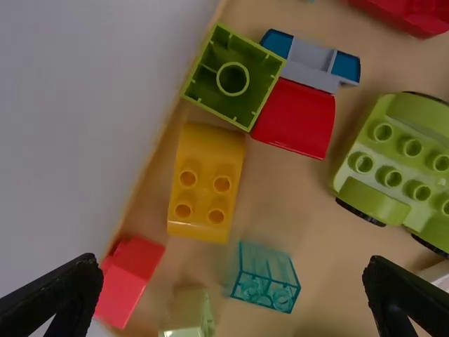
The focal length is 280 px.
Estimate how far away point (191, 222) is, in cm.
13.7
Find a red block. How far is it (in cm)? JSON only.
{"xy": [130, 281], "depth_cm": 13.4}
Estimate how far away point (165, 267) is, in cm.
16.7
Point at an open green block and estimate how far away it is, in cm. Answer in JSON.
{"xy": [233, 77], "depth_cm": 11.7}
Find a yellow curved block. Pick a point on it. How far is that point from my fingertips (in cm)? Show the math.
Where the fingertips would meet: pixel (231, 270), depth ≈ 9.5 cm
Yellow curved block: pixel (203, 175), depth ≈ 13.3 cm
Ahead = object depth - fingertip depth = 13.3 - 9.5 = 3.8 cm
Right of the fingertips ≈ -1.4 cm
Down from the fingertips ≈ -3.3 cm
Distance = sqrt(ahead^2 + right^2 + down^2) = sqrt(3.8^2 + (-1.4)^2 + (-3.3)^2) = 5.2 cm
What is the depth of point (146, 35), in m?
0.139
